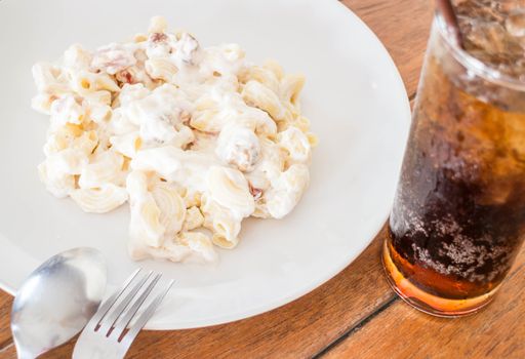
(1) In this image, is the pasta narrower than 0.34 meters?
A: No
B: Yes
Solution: B: Yes
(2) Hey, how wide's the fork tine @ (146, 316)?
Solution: 0.005 meters
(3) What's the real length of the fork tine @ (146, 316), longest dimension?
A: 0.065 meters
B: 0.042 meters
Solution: B: 0.042 meters
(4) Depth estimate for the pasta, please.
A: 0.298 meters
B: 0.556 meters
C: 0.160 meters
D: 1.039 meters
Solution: B: 0.556 meters
